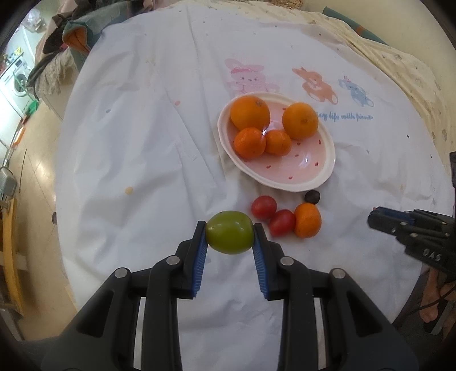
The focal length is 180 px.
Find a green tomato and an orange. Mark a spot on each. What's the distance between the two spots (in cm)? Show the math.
Green tomato: at (228, 229), depth ≈ 10.4 cm
Orange: at (299, 119), depth ≈ 24.2 cm
Offset in the image plane ≈ 16.7 cm
Depth offset = 24.2 − 10.4 = 13.8 cm
Distance = √(offset in the image plane² + depth offset²) = √(16.7² + 13.8²) = 21.7 cm
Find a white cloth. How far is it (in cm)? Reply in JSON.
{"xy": [154, 85], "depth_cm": 27.6}
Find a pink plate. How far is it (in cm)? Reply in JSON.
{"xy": [307, 166], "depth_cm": 26.0}
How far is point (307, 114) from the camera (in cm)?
24.0
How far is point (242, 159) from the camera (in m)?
0.238
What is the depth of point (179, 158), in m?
0.225
